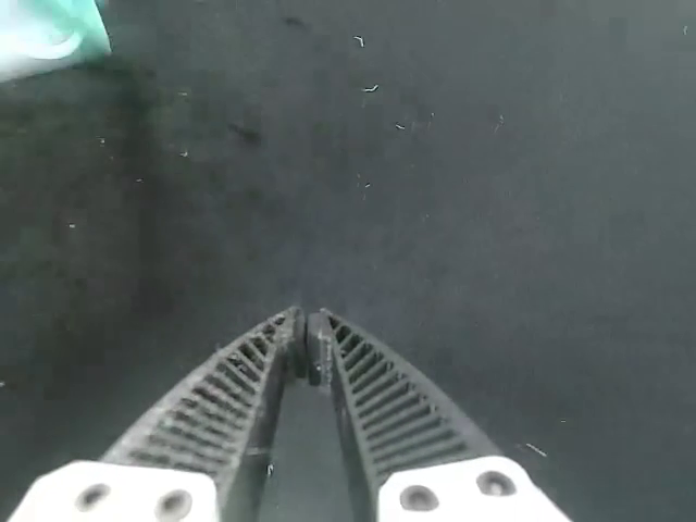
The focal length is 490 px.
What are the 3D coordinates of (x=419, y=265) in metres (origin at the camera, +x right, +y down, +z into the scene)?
(0.032, 0.002, 0.245)

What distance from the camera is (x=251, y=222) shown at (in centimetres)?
24.0

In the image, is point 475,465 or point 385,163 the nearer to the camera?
point 475,465

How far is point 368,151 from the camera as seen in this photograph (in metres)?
0.266

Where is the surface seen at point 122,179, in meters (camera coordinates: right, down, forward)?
(-0.112, -0.039, 0.239)

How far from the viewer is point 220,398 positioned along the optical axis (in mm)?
95

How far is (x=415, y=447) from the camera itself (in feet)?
0.279

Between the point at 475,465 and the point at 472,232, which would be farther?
the point at 472,232

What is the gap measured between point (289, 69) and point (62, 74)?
118 millimetres

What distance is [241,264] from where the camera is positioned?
0.232 meters

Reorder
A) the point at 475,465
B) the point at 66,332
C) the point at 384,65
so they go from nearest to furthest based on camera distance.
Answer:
the point at 475,465 → the point at 66,332 → the point at 384,65

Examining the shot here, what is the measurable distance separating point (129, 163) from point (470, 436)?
0.218 m

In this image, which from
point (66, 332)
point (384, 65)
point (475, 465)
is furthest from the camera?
point (384, 65)

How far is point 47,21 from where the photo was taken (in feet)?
0.866

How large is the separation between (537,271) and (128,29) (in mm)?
256

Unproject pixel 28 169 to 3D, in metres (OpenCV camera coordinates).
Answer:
(-0.155, -0.044, 0.234)

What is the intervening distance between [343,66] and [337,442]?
0.203 m

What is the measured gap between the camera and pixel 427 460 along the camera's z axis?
0.083 m

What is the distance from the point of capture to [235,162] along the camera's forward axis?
251mm

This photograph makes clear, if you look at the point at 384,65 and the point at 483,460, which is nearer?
the point at 483,460

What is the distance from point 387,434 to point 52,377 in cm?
17.5

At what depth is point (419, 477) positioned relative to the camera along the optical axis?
7.6cm

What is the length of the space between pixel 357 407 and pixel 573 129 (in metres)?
0.258
